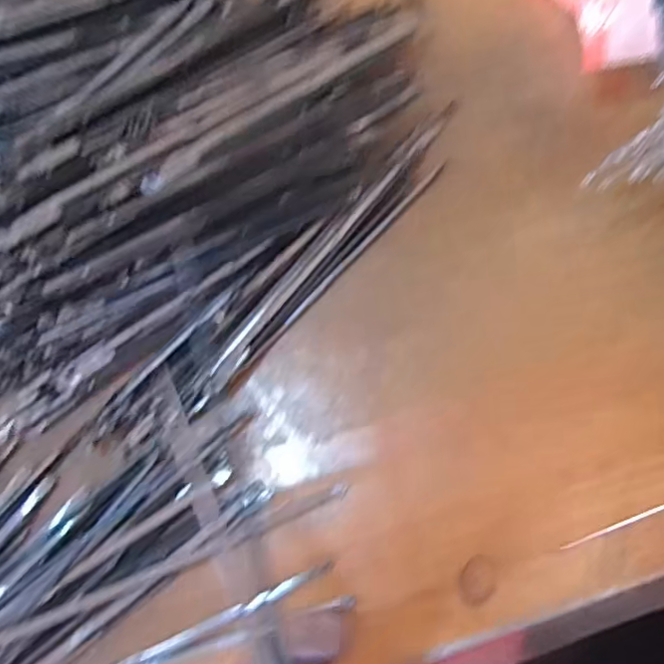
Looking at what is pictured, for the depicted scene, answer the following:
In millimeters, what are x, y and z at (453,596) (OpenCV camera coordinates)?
(58, 121, 248)

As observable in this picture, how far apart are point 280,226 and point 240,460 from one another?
117 mm

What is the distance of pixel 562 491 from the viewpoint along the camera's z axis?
251 millimetres

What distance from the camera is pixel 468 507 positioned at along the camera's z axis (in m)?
0.259

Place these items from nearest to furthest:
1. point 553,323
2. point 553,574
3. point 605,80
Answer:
point 553,574, point 553,323, point 605,80

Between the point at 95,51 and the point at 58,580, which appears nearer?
the point at 58,580

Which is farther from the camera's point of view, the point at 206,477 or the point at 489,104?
the point at 489,104

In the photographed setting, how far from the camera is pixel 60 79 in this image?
0.311m

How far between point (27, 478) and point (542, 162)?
30.8 cm

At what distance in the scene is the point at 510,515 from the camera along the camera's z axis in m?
0.254

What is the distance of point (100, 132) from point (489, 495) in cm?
24.5

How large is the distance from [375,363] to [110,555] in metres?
0.150

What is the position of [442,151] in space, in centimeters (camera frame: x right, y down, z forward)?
(6.5, -10.0, 30.3)

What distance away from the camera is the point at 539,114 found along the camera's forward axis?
30.1 centimetres

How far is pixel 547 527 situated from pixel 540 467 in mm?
28

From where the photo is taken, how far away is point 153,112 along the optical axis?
276mm

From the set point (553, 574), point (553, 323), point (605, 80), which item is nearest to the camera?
point (553, 574)

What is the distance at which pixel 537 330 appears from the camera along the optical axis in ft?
0.897

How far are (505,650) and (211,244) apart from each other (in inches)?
13.30

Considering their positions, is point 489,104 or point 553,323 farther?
point 489,104

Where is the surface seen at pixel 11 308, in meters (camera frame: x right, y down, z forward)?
(-0.135, -0.011, 0.271)

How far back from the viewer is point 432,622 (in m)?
0.246

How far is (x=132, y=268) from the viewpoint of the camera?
0.281m
